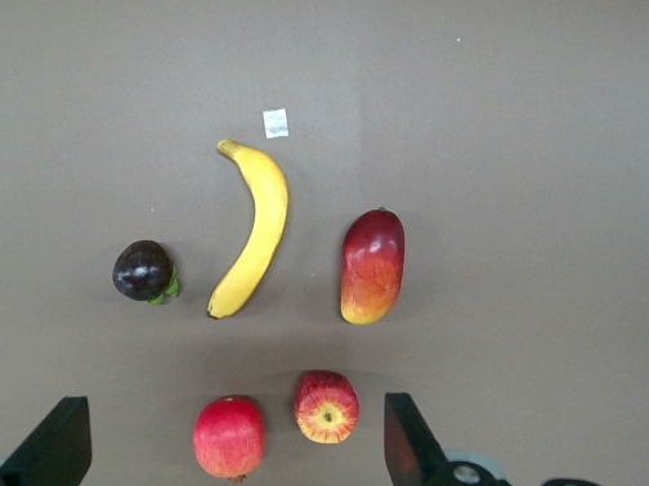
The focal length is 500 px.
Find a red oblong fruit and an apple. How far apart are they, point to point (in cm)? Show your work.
Red oblong fruit: at (375, 238), depth ≈ 49.2 cm
Apple: at (326, 404), depth ≈ 49.4 cm
Gap across the image ≈ 17.2 cm
Depth gap = 49.4 - 49.2 = 0.2 cm
Total distance = sqrt(gap across the image^2 + depth gap^2) = sqrt(17.2^2 + 0.2^2) = 17.2 cm
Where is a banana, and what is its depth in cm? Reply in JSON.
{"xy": [263, 176], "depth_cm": 50.9}
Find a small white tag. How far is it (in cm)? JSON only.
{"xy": [274, 118], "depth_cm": 53.8}
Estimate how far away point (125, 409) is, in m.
0.560
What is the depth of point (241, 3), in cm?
53.0
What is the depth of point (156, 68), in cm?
53.4
